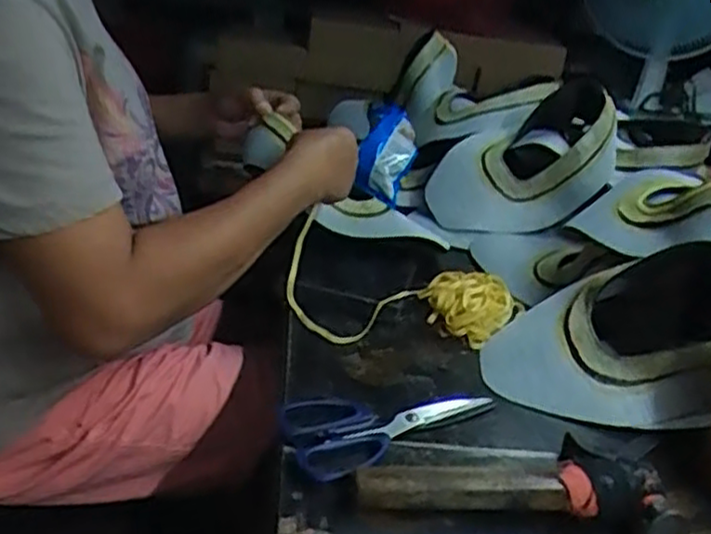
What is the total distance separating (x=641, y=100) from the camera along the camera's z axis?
5.218ft

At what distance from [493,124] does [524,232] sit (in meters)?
0.15

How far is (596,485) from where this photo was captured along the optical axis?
19.75 inches

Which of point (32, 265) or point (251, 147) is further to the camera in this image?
point (251, 147)

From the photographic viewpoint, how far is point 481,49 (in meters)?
1.35

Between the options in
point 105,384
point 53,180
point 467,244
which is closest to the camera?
point 53,180

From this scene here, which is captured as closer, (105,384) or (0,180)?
(0,180)

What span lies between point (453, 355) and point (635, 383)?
0.517 feet

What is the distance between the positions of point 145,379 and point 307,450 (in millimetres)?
219

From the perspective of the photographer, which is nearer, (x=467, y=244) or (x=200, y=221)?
(x=200, y=221)

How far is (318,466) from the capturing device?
530 millimetres

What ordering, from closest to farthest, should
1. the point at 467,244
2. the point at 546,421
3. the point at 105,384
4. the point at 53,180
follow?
the point at 53,180, the point at 546,421, the point at 105,384, the point at 467,244

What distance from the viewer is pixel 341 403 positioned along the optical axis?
58.3 centimetres

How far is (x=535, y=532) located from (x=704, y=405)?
195 millimetres

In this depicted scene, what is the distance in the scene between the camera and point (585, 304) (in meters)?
0.66

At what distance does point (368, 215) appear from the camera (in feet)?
2.51

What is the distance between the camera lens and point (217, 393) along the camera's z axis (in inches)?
27.08

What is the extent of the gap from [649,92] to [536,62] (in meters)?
0.29

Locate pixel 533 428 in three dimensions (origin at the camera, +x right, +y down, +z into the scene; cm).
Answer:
(14.6, 13.2, 59.6)

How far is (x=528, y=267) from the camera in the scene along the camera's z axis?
2.661ft

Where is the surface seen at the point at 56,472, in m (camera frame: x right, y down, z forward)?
(-0.282, 0.193, 0.682)

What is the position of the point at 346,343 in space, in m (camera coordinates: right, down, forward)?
(-0.008, 0.070, 0.662)

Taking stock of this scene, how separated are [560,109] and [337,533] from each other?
0.59 metres
